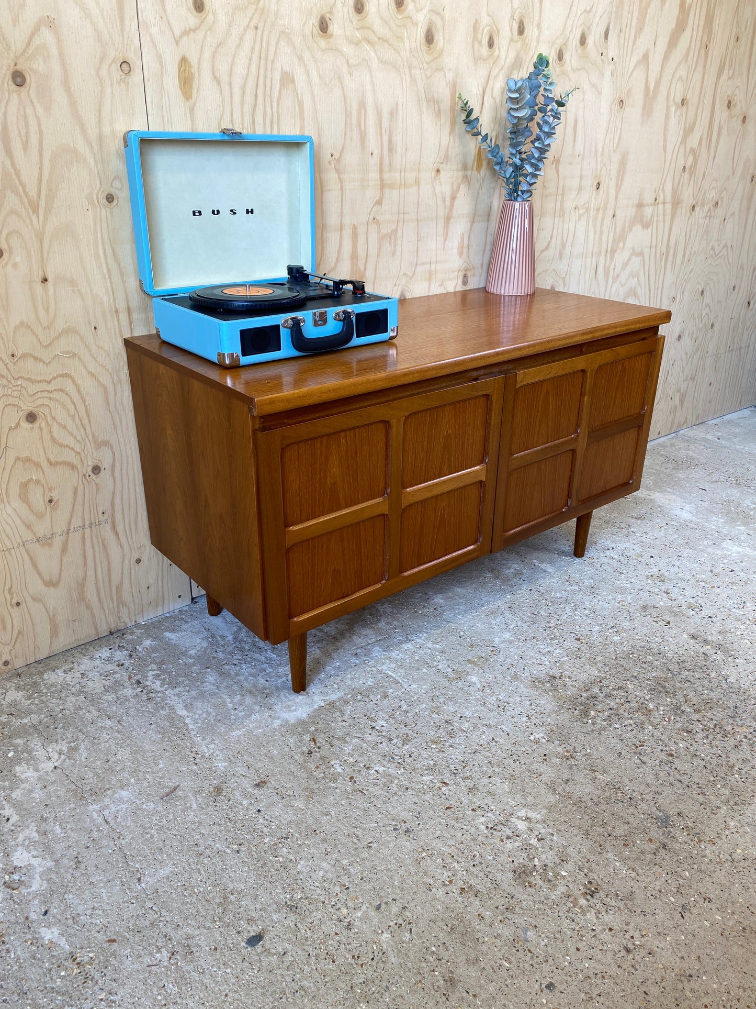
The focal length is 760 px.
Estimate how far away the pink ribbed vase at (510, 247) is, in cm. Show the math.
Opposite edges: (511, 200), (509, 295)
Real span: about 28.9 cm
Apparent span = sqrt((511 - 509)^2 + (295 - 200)^2) = 95 px
Depth = focal length * real span / apparent span = 760 * 28.9 / 95 = 231.2 cm
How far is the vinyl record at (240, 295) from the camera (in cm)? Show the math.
Opposite edges: (189, 298), (305, 295)
Real span: about 24.7 cm
Apparent span = sqrt((305 - 189)^2 + (298 - 295)^2) = 116 px
Depth = focal length * real span / apparent span = 760 * 24.7 / 116 = 161.8 cm
